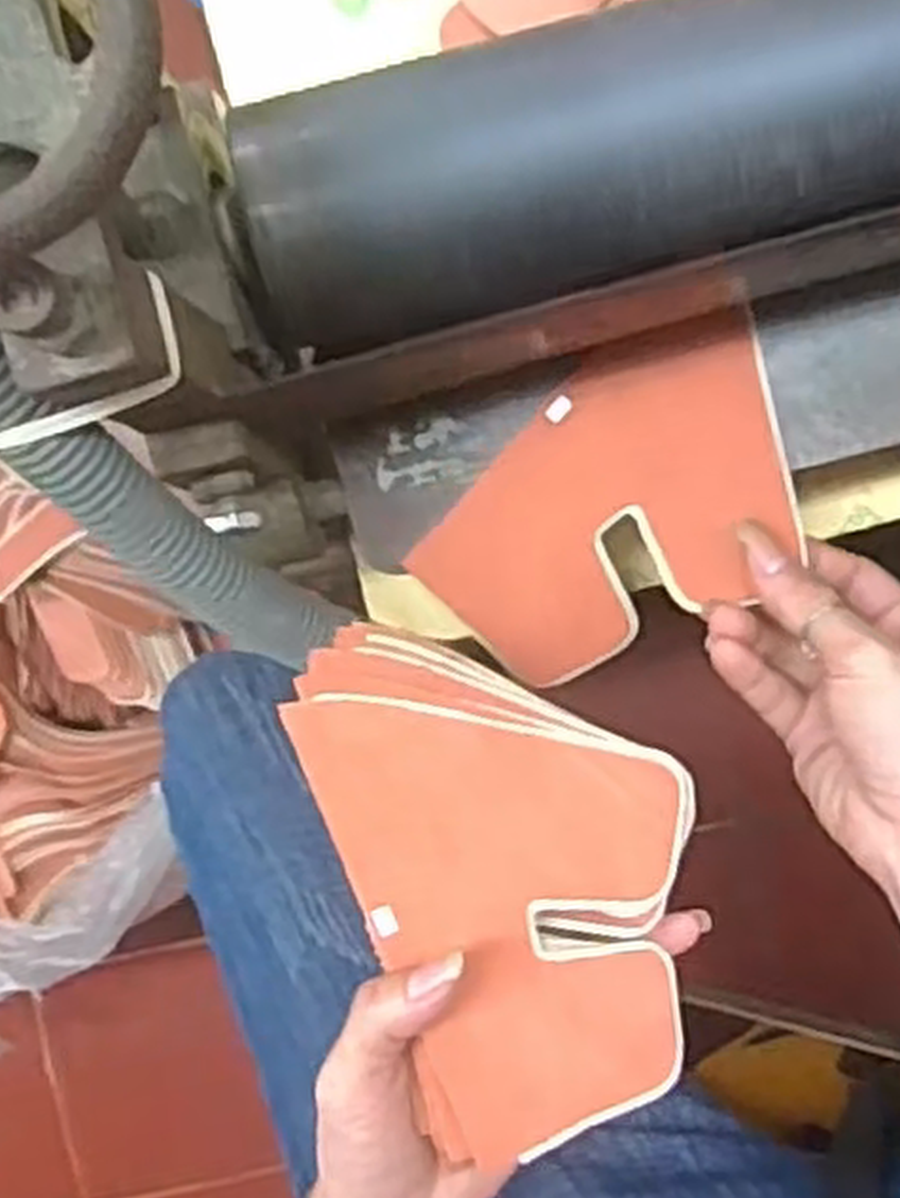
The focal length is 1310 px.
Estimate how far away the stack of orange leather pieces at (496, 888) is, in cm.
40.8
